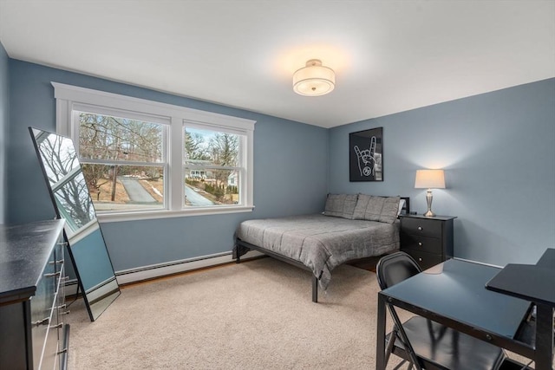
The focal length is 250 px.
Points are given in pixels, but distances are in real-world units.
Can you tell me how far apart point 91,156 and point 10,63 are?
1055 millimetres

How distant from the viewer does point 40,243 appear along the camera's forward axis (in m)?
1.19

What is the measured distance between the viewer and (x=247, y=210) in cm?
404

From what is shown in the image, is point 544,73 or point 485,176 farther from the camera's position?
point 485,176

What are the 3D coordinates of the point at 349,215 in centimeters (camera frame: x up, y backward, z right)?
(-52, -432, 124)

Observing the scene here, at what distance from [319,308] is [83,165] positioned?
2.96 metres

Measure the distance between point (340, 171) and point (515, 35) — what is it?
3.23m

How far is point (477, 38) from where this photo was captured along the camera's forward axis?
2.06 m

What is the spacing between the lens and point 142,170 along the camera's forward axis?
3.24 meters

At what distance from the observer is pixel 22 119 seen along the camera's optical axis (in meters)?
2.49

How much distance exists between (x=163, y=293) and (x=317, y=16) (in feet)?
9.75

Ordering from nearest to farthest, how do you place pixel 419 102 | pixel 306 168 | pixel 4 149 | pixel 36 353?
pixel 36 353 → pixel 4 149 → pixel 419 102 → pixel 306 168

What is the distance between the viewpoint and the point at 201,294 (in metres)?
2.72

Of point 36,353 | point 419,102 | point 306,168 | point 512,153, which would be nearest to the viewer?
point 36,353

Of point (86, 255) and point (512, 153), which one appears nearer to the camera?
point (86, 255)

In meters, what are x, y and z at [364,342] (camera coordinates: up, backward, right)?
(-1.18, -1.90, 0.65)

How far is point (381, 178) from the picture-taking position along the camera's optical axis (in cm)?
437

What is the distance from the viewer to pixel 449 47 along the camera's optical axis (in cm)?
220

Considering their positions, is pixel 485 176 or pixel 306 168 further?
pixel 306 168

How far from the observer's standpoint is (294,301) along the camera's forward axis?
2580mm

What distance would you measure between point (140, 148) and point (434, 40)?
3.32 m

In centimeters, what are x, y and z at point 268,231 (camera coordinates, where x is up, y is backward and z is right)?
(-59, -321, -12)

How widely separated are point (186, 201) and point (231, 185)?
0.76 metres
